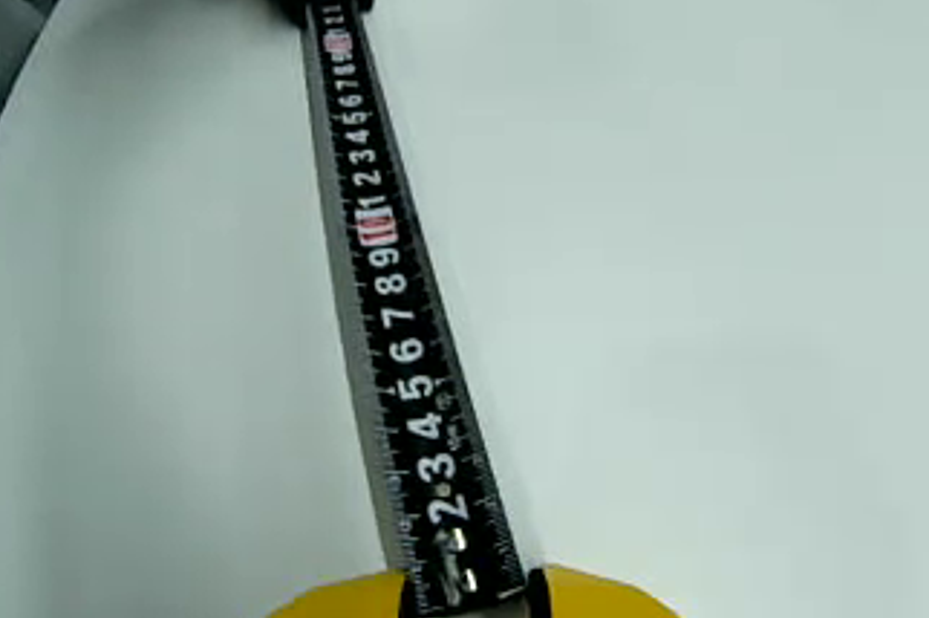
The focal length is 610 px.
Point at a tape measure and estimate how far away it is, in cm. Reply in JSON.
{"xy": [425, 451], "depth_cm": 13.3}
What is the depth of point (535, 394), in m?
0.153
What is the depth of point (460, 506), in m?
0.125
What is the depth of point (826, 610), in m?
0.117
